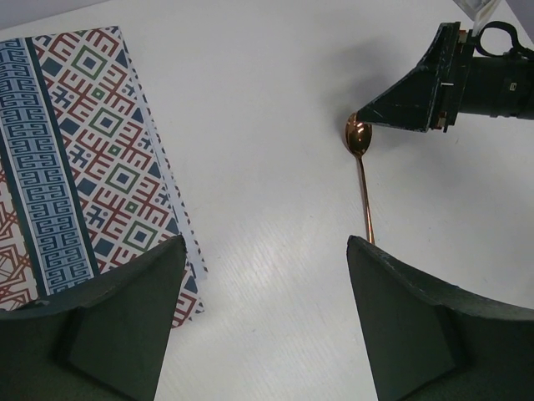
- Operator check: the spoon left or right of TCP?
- Right
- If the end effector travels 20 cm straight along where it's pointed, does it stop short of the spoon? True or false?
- True
